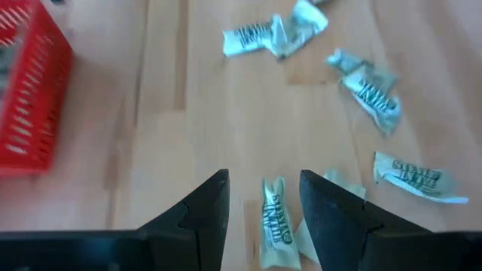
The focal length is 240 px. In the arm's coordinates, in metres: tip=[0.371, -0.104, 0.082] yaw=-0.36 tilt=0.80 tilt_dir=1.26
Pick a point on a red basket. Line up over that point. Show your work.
Red basket: pixel (35, 89)
Going straight down, the gripper lands at: (262, 205)
Gap right in the picture ≈ -0.171 m
Gap up in the picture ≈ 0.083 m
Picture right, in the arm's axes = (cos(yaw), sin(yaw)) = (cos(-0.36), sin(-0.36)) = (0.936, -0.352)
Picture up, in the arm's axes = (-sin(yaw), cos(yaw)) = (0.352, 0.936)
Move = gap right * picture right + gap up * picture up = -0.171 * (0.936, -0.352) + 0.083 * (0.352, 0.936) = (-0.131, 0.138) m
Target = tip + move = (0.371, -0.104) + (-0.131, 0.138) = (0.240, 0.034) m
Length of the move = sqrt((-0.131)^2 + 0.138^2) = 0.190 m
Lined up already (within 0.02 m)? 0.190 >= 0.02, so no
